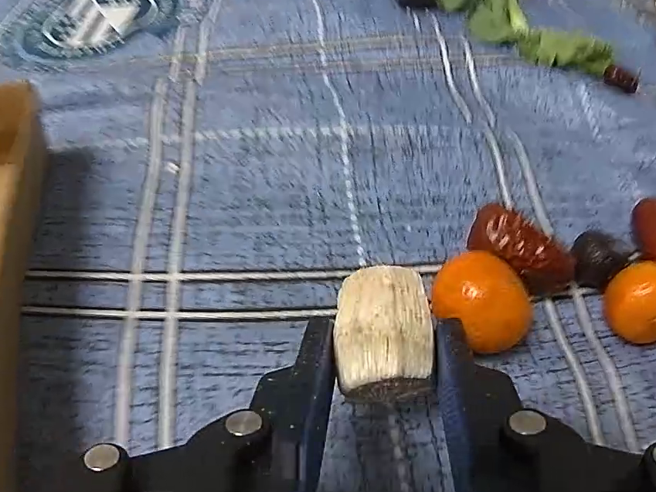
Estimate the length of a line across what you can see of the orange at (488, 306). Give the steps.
Physical span: about 3.6 cm
Endpoints: (443, 264), (523, 338)
Apparent span = sqrt((523 - 443)^2 + (338 - 264)^2) = 109 px
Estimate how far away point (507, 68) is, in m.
0.277
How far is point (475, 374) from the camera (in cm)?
9.3
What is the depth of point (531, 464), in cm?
6.8
